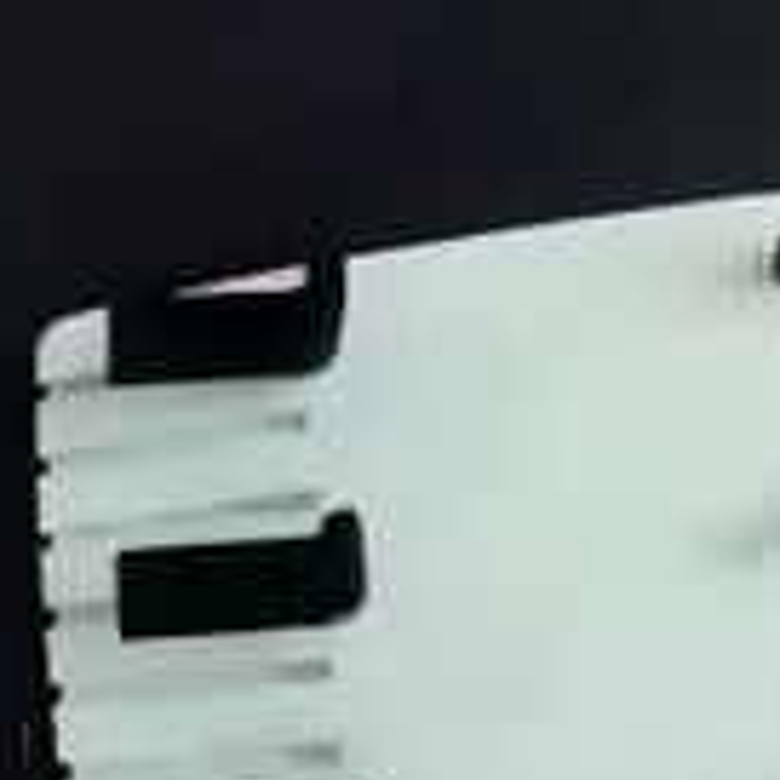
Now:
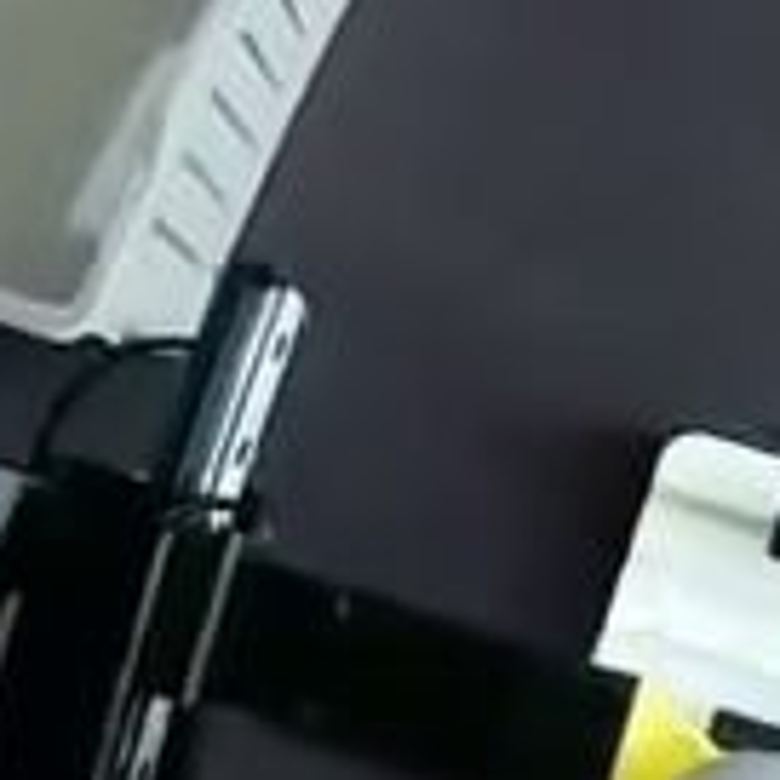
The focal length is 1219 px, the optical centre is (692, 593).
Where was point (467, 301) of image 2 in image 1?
out of view
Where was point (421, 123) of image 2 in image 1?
out of view
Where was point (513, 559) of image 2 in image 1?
out of view
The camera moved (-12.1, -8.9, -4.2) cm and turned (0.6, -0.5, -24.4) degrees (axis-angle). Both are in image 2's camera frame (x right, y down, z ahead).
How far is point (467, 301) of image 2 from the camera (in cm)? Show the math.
Same point in image 1: out of view, so can't triangulate
Depth by eye ≈ 34.5 cm
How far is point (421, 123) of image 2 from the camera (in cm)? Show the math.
Same point in image 1: out of view, so can't triangulate
Depth by eye ≈ 35.2 cm
